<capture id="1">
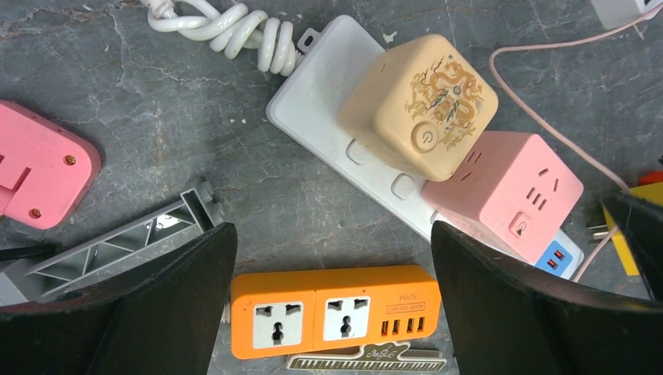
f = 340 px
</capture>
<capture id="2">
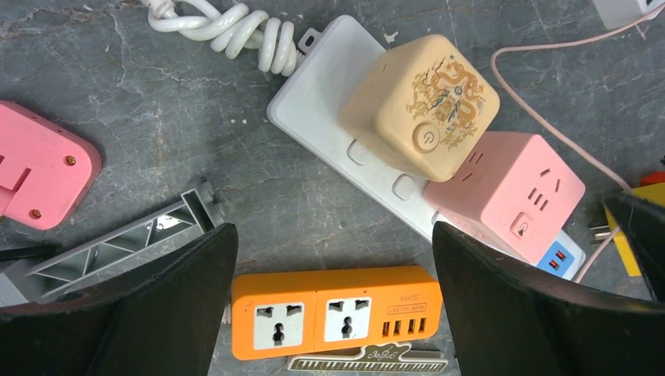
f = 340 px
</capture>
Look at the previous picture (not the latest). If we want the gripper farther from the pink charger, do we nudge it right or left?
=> right
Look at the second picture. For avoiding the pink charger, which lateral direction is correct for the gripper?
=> right
